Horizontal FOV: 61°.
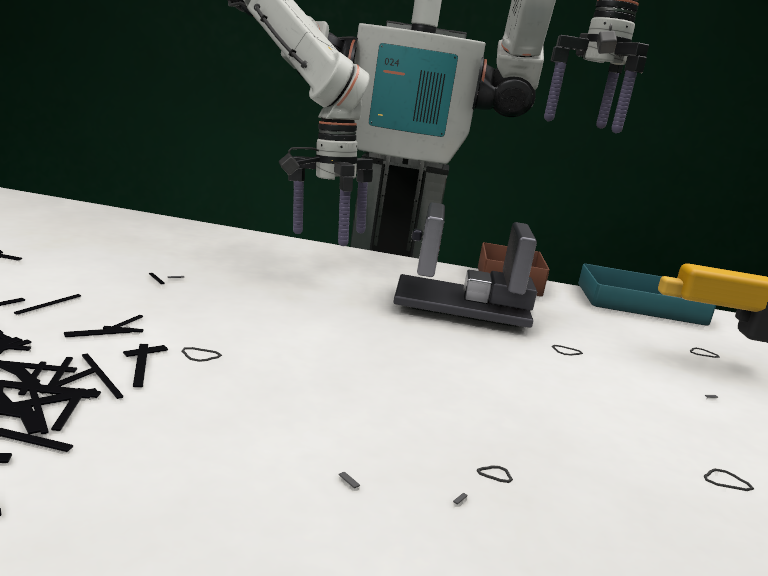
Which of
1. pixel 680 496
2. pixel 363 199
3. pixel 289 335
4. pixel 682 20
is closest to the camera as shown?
pixel 680 496

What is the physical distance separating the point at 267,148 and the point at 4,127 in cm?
148.2

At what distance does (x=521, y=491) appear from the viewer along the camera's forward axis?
2.022 feet

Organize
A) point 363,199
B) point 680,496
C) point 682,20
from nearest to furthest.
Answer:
point 680,496
point 363,199
point 682,20

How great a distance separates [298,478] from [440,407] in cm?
22.2

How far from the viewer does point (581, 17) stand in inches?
124.41

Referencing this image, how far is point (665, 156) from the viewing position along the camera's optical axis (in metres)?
3.309

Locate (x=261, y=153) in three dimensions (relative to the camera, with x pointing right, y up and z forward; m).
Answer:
(-0.658, 0.722, 3.510)

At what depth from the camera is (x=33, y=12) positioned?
341.2cm

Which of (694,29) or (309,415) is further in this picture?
(694,29)

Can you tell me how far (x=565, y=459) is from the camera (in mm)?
683

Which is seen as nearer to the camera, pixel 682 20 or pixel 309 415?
pixel 309 415

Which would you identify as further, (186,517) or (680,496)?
(680,496)

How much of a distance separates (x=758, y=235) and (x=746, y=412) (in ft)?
9.628

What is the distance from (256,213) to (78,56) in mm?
1229

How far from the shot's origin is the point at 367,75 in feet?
3.476

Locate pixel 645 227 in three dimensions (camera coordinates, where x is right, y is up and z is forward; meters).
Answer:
(1.369, 0.317, 3.423)

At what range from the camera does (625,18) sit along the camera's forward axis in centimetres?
101.3

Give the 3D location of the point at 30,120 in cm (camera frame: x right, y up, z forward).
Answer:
(-193.7, 91.8, 358.4)

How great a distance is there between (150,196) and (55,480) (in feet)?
10.974

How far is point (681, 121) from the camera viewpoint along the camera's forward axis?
10.673 feet

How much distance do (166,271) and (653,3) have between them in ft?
9.652

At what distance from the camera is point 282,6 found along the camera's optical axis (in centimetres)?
112.0
